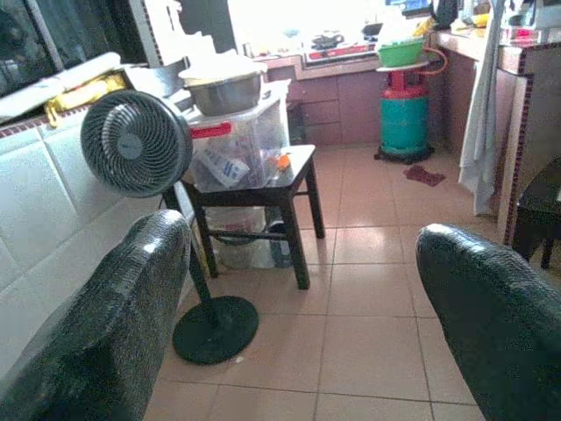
(1) What's the range from the camera to point <500, 98> (cm)? Tell me briefly.
Solution: 124.7 cm.
(2) i need the depth for point <330, 294>
(in cm) Tell me briefly.
Solution: About 127.5 cm from the camera.
(3) Measure how far point <181, 155> and point <211, 119> are from each other. (in cm) Tell me briefly.
Solution: I get 29.0 cm.
